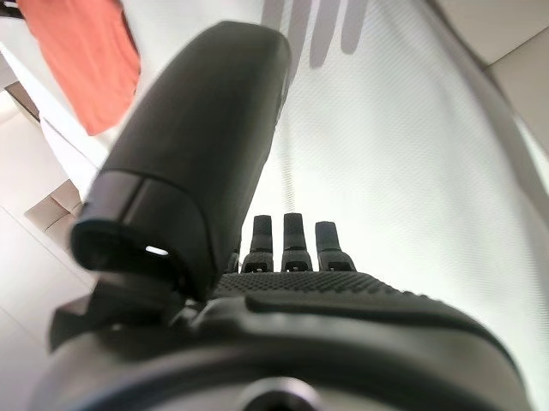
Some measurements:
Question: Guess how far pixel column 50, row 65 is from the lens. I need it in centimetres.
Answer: 41.0

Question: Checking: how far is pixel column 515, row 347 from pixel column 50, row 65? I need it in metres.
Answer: 0.752

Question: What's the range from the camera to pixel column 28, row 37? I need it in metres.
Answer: 0.388

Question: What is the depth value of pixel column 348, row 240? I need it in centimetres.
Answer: 32.9

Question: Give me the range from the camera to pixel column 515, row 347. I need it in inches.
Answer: 11.9

